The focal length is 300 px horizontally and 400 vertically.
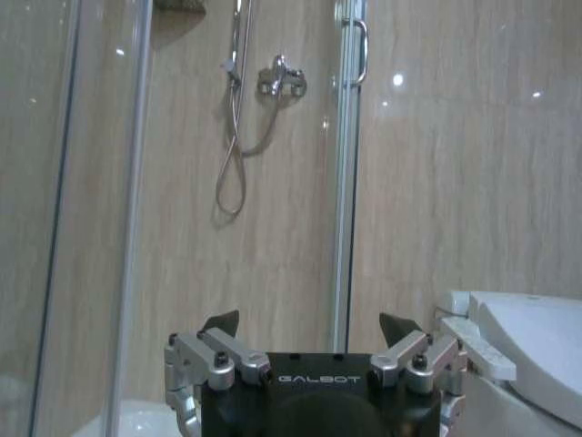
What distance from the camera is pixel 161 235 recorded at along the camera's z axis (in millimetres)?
1181

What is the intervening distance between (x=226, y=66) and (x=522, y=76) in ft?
4.011

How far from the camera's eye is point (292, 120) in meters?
1.231

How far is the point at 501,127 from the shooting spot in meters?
1.231

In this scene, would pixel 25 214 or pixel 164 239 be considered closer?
pixel 25 214

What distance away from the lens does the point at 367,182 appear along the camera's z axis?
121.6 centimetres

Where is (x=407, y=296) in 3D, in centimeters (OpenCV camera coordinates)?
(43.9, 22.3, 117.1)

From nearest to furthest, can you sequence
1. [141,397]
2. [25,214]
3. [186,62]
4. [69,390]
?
1. [25,214]
2. [69,390]
3. [141,397]
4. [186,62]

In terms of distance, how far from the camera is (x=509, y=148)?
1.223m

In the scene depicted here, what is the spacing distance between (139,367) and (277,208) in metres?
0.706

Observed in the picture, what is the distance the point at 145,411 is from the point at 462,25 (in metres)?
1.742

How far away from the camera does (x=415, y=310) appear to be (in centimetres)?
116.4

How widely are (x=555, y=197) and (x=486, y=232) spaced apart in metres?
0.305

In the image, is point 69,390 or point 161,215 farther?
point 161,215

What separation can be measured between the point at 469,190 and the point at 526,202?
228 mm

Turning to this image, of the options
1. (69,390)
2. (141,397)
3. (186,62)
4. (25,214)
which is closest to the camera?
(25,214)

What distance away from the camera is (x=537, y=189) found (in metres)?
1.206

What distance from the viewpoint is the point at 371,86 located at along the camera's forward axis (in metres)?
1.233

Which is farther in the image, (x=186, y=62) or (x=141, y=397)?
(x=186, y=62)

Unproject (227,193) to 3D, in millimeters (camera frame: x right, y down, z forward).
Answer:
(-279, -84, 1199)

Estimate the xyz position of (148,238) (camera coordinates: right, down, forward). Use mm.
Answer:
(-592, 51, 1178)

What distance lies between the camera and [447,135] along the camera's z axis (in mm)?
1231

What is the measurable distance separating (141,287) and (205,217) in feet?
1.051
